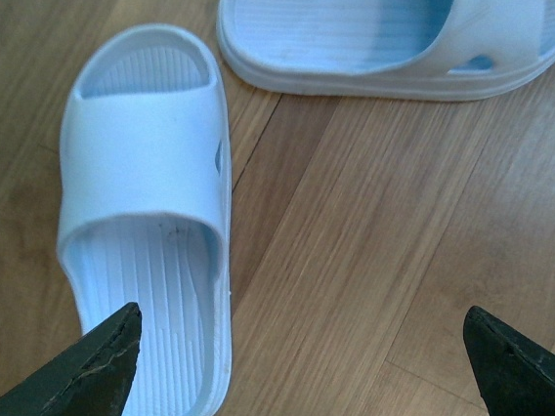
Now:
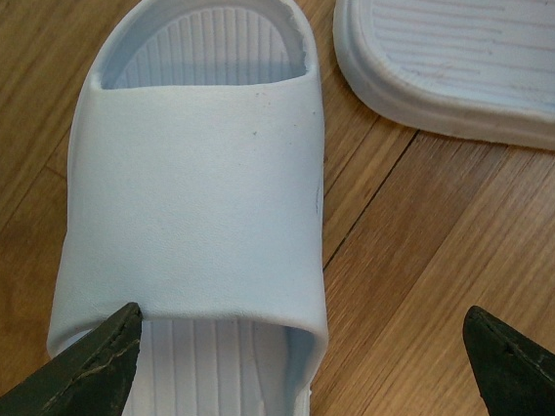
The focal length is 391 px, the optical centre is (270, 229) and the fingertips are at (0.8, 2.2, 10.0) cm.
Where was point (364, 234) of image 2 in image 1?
[257, 164]
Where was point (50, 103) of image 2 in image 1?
[38, 102]
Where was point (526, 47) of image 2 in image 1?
[335, 34]
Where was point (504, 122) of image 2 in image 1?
[328, 80]
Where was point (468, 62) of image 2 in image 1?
[300, 46]
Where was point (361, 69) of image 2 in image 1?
[235, 58]
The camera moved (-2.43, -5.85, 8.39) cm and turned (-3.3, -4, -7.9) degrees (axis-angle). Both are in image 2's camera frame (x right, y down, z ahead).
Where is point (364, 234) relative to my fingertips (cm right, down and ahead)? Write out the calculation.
Match in image 1: (257, 164)
Lens distortion: small
With the camera's turn undone = (257, 164) rotated by (3.3, 4, 7.9) degrees = (295, 141)
Parallax in y = 141 − 234 = -93 px
Pixels from centre = 141 − 229 = -88 px
Depth = (focal length × move down − pixels from centre × move ahead) / parallax = (391 × (-5.85) − (-88) × 8.39) / (-93) = (-2287.35 − (-738.32)) / (-93) = -1549.03 / (-93) = 16.7 cm
Right of the camera = (x − centre x) × depth / focal length = (364 − 270) × 16.7 / 391 = 4.0 cm
Down from the camera = (y − centre y) × depth / focal length = (234 − 229) × 16.7 / 391 = 0.2 cm
From the fingertips = (right, down, depth) − fingertips = (4.0, 0.2, 16.7) − (0.8, 2.2, 10.0) = (3.2, -2.0, 6.7) cm
Would the fingertips close on that exact spot? no
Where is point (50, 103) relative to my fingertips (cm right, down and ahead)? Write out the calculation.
Match in image 1: (38, 102)
Lens distortion: small
With the camera's turn undone = (38, 102) rotated by (3.3, 4, 7.9) degrees = (89, 53)
Parallax in y = 53 − 103 = -50 px
Pixels from centre = 53 − 229 = -176 px
Depth = (focal length × move down − pixels from centre × move ahead) / parallax = (391 × (-5.85) − (-176) × 8.39) / (-50) = (-2287.35 − (-1476.64)) / (-50) = -810.71 / (-50) = 16.2 cm
Right of the camera ≈ -9.3 cm
Down from the camera ≈ -5.3 cm
From the fingertips = (right, down, depth) − fingertips = (-9.3, -5.3, 16.2) − (0.8, 2.2, 10.0) = (-10.1, -7.5, 6.2) cm
Would the fingertips close on that exact spot? no
